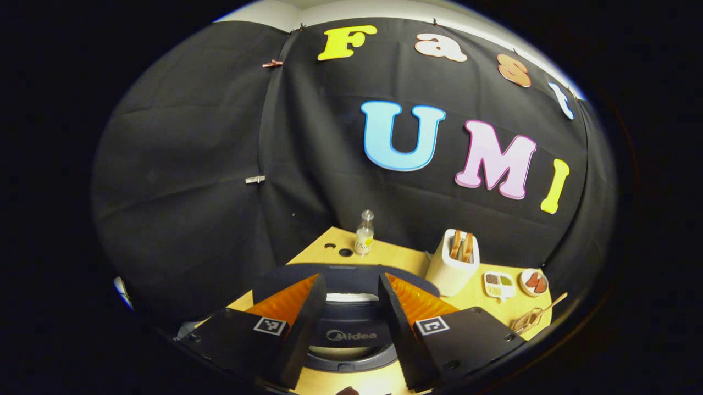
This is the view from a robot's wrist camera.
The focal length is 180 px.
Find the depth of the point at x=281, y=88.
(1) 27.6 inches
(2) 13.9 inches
1
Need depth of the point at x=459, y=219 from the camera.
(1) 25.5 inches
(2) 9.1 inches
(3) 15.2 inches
1
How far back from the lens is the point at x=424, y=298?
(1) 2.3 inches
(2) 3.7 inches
2
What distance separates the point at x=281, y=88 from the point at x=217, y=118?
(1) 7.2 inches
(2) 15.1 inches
2
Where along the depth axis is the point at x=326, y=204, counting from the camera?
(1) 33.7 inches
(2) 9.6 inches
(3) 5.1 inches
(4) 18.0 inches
1
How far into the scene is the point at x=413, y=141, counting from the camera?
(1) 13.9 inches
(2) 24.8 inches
2
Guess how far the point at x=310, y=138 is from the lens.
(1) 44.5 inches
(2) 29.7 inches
2
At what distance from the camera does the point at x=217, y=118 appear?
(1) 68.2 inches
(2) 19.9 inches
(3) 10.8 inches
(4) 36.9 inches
2
